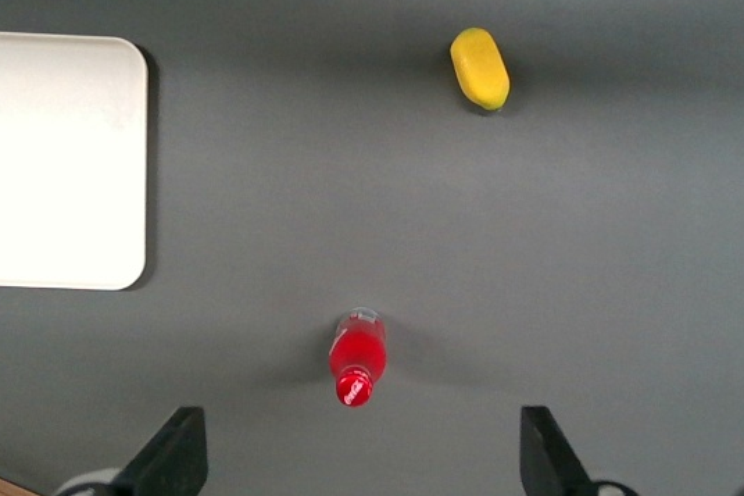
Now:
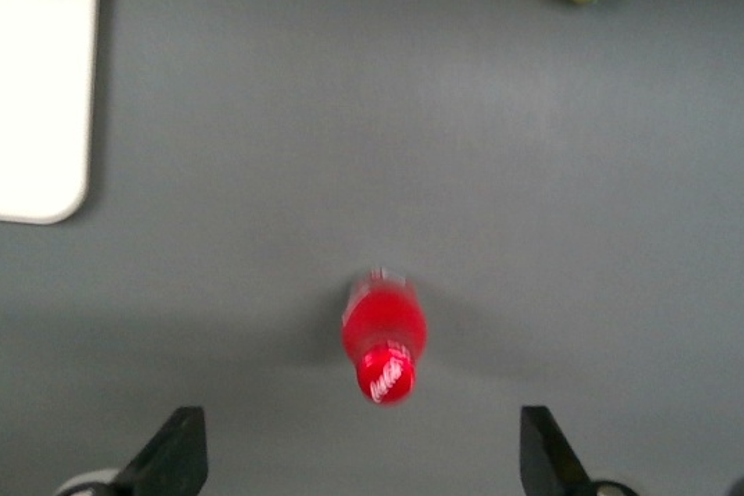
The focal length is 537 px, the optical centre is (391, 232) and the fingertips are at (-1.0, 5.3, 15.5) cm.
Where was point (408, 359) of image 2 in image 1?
[366, 379]
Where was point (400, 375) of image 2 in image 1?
[360, 390]
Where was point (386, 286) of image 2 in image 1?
[360, 323]
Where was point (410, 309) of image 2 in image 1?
[376, 340]
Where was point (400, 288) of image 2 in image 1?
[370, 324]
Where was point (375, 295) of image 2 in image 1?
[352, 330]
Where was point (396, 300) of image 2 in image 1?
[364, 337]
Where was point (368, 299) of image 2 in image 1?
[345, 338]
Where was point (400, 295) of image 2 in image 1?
[370, 329]
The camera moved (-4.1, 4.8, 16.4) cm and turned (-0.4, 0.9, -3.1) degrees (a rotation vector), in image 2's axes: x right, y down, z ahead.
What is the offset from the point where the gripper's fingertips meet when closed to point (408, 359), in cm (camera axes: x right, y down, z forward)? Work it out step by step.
In image 1: (366, 379)
Lens distortion: small
Without the rotation = (366, 379) rotated by (0.4, -0.9, 3.1) degrees = (350, 373)
Shift in x = 350 − 408 = -58 px
Pixels from centre = 350 − 391 = -41 px
Depth = (focal length × move right − pixels from centre × move ahead) / shift = (537 × (-4.1) − (-41) × 16.4) / (-58) = (-2201.7 − (-672.4)) / (-58) = -1529.3 / (-58) = 26.4 cm
Right of the camera = (x − centre x) × depth / focal length = (408 − 391) × 26.4 / 537 = 0.8 cm
Down from the camera = (y − centre y) × depth / focal length = (359 − 232) × 26.4 / 537 = 6.2 cm
Offset = (right, down, depth) − fingertips = (0.8, 6.2, 26.4) − (-1.0, 5.3, 15.5) = (1.8, 0.9, 10.9) cm
Is that point where the fingertips would close? no
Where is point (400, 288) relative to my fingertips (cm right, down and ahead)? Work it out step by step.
In image 1: (370, 324)
Lens distortion: small
Without the rotation = (370, 324) rotated by (0.4, -0.9, 3.1) degrees = (357, 319)
Shift in x = 357 − 400 = -43 px
Pixels from centre = 357 − 391 = -34 px
Depth = (focal length × move right − pixels from centre × move ahead) / shift = (537 × (-4.1) − (-34) × 16.4) / (-43) = (-2201.7 − (-557.6)) / (-43) = -1644.1 / (-43) = 38.2 cm
Right of the camera = (x − centre x) × depth / focal length = (400 − 391) × 38.2 / 537 = 0.6 cm
Down from the camera = (y − centre y) × depth / focal length = (288 − 232) × 38.2 / 537 = 4.0 cm
Offset = (right, down, depth) − fingertips = (0.6, 4.0, 38.2) − (-1.0, 5.3, 15.5) = (1.6, -1.3, 22.7) cm
Is that point where the fingertips would close? no
